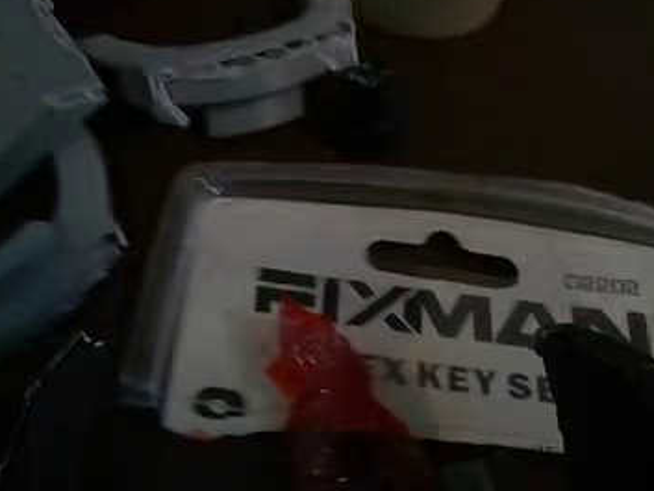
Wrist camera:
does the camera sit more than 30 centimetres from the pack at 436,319 No.
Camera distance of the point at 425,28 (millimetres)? 192
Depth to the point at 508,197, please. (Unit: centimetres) 16.7
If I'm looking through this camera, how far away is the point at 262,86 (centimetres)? 15.6
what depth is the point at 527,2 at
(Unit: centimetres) 20.6
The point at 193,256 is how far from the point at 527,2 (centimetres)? 11.9
